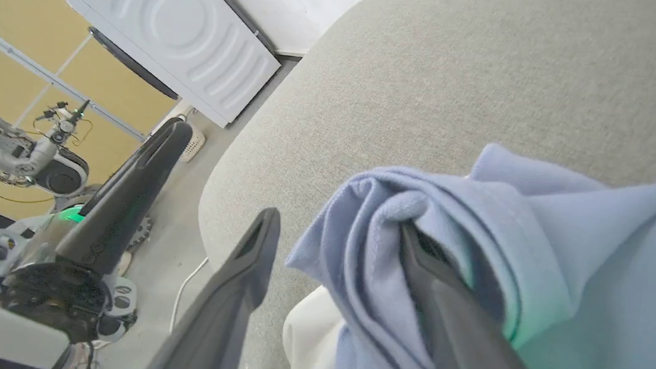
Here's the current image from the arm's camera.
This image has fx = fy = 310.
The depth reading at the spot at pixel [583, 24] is 207 millimeters.
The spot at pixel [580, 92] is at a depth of 177 millimeters.
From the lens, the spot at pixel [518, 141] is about 181 millimeters away.
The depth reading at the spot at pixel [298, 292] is 226 millimeters.
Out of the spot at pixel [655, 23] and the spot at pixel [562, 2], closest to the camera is the spot at pixel [655, 23].
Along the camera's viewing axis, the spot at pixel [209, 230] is 332 millimeters out.
